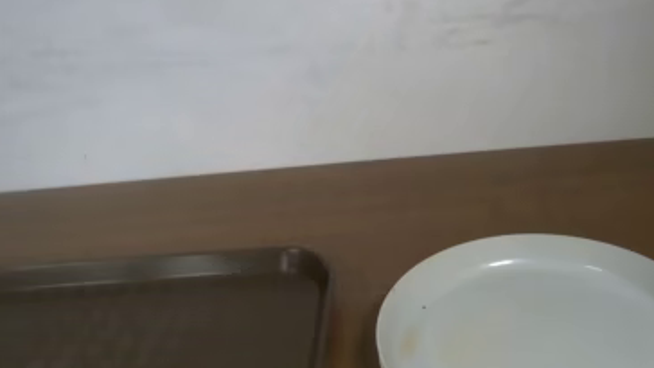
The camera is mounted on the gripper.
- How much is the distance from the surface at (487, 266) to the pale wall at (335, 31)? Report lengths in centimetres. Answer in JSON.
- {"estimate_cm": 29.0}
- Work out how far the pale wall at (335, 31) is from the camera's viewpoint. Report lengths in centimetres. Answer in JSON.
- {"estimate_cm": 57.1}
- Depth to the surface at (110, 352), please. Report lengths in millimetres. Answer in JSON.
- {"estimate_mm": 387}
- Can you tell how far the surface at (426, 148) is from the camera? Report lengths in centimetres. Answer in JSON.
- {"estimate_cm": 61.4}
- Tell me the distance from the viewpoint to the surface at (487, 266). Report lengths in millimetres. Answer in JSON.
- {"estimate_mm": 389}
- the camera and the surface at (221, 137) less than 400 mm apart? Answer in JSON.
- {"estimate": false}
